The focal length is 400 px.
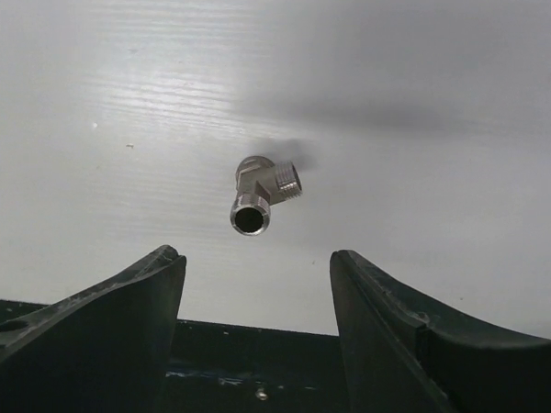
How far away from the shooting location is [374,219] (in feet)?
0.839

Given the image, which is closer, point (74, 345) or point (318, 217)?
point (74, 345)

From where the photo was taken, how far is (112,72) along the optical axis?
21.8 centimetres

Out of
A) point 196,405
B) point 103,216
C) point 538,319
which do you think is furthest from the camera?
point 196,405

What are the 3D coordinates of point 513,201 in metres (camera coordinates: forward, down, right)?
(0.243, -0.003, 0.144)

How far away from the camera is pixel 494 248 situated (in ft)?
0.854

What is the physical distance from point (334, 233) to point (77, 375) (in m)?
0.210

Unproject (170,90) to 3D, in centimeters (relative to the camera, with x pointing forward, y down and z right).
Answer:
(22.2, -6.6, -5.9)

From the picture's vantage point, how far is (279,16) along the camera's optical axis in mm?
200

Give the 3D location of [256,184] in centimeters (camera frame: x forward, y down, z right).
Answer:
(21.2, -1.2, -1.0)

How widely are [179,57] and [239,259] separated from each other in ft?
0.452

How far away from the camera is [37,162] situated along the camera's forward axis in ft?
0.818

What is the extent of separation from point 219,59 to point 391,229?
0.149 meters

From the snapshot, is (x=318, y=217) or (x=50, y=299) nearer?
(x=318, y=217)

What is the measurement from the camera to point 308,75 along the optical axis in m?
0.214

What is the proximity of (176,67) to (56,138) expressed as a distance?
0.302 ft

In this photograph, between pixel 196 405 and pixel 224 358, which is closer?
pixel 224 358

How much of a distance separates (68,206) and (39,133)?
0.170 feet

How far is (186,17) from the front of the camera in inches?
7.97

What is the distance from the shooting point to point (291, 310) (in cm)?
30.0

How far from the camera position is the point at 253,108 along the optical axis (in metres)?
0.224

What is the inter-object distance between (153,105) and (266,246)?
11.7 cm

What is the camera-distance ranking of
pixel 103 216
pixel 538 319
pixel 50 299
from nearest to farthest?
pixel 103 216 → pixel 538 319 → pixel 50 299
